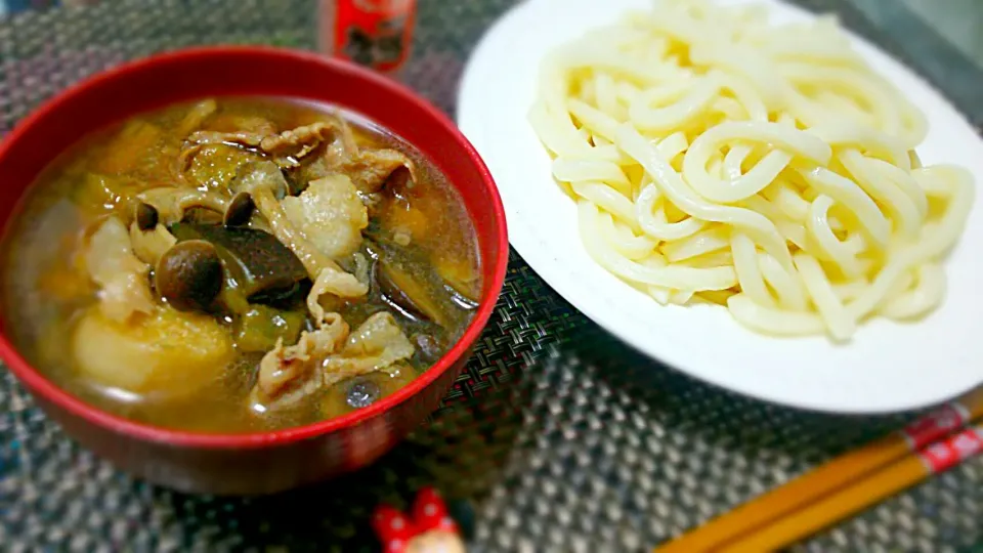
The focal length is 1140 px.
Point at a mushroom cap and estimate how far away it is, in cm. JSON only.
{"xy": [189, 275], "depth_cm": 27.6}
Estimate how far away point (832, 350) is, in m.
0.345
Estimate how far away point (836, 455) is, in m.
0.346
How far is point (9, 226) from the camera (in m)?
0.292
